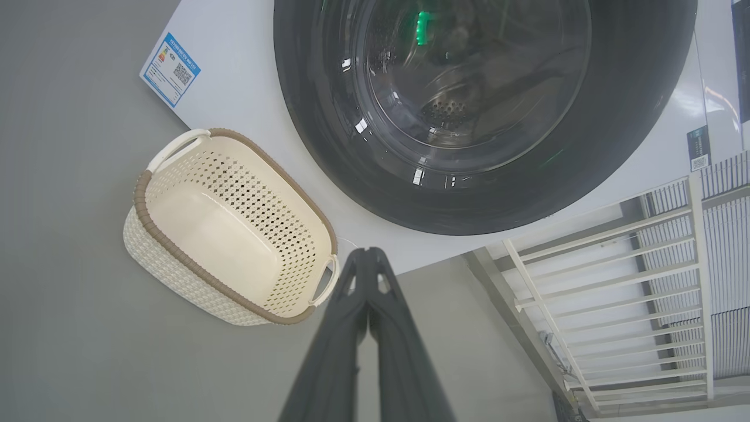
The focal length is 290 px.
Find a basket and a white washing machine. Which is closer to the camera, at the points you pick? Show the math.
Basket: pixel (227, 233), depth ~ 50.5 cm
White washing machine: pixel (464, 119), depth ~ 42.3 cm
Depths: 42.3 < 50.5
Closer: white washing machine
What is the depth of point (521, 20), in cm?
33.8
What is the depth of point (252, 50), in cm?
39.2
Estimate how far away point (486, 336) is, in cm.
127.8
